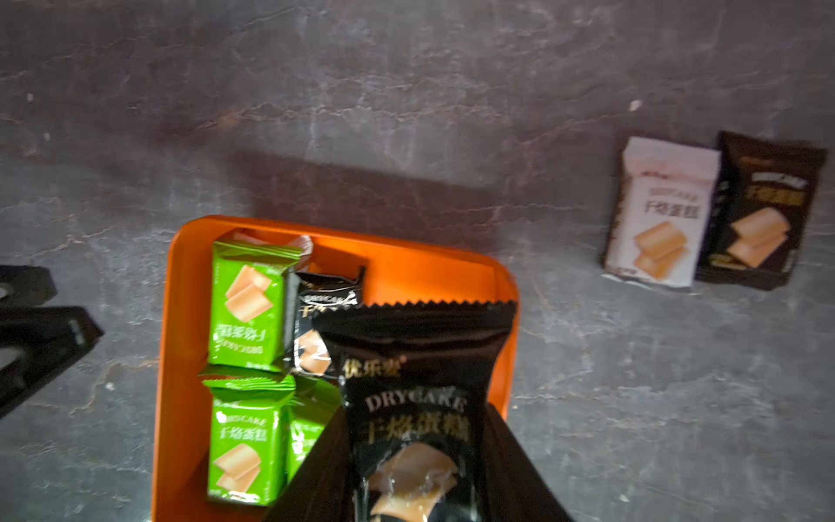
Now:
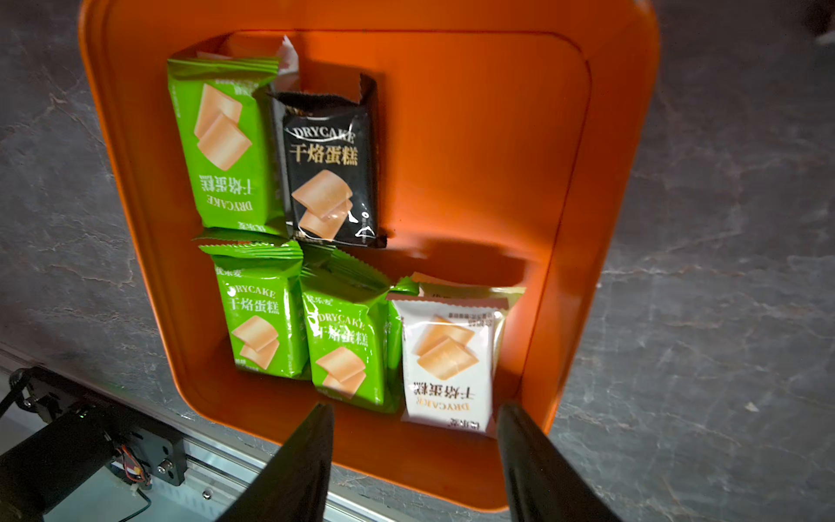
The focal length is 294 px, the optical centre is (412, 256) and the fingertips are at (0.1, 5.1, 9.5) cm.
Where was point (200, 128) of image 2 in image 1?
[232, 292]
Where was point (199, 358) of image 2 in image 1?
[174, 490]
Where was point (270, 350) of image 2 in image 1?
[249, 477]
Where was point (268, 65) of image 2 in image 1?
[292, 253]
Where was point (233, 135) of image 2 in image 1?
[258, 299]
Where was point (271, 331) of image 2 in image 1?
[254, 458]
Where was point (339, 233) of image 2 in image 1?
[328, 369]
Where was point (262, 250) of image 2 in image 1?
[260, 383]
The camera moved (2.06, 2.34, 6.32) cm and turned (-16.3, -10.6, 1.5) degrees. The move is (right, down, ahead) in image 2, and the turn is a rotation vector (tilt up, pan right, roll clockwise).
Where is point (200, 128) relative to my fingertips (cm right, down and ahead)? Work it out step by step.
In image 1: (232, 292)
Lens distortion: small
With the camera's turn undone = (232, 292) rotated by (16.3, 10.6, -1.5) degrees = (299, 212)
Disparity in x = 299 - 200 = 99 px
Pixels from centre = 299 - 412 = -113 px
Depth = (focal length * move right - pixels from centre * move ahead) / disparity = (294 * 2.06 - (-113) * 6.32) / 99 = (605.64 - (-714.16)) / 99 = 1319.8 / 99 = 13.3 cm
Right of the camera: about -9.6 cm
Down from the camera: about -5.4 cm
From the fingertips = (right, down, depth) - fingertips = (-9.6, -5.4, 13.3) - (0.1, 5.1, 9.5) = (-9.7, -10.5, 3.8) cm
Would the fingertips close on that exact spot? no
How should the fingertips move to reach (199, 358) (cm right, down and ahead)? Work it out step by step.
In image 1: (174, 490)
Lens distortion: small
With the camera's turn undone = (174, 490) rotated by (16.3, 10.6, -1.5) degrees = (283, 364)
Disparity in x = 283 - 199 = 84 px
Pixels from centre = 283 - 412 = -129 px
Depth = (focal length * move right - pixels from centre * move ahead) / disparity = (294 * 2.06 - (-129) * 6.32) / 84 = (605.64 - (-815.28)) / 84 = 1420.92 / 84 = 16.9 cm
Right of the camera: about -12.3 cm
Down from the camera: about 5.5 cm
From the fingertips = (right, down, depth) - fingertips = (-12.3, 5.5, 16.9) - (0.1, 5.1, 9.5) = (-12.4, 0.4, 7.4) cm
Would the fingertips close on that exact spot? no
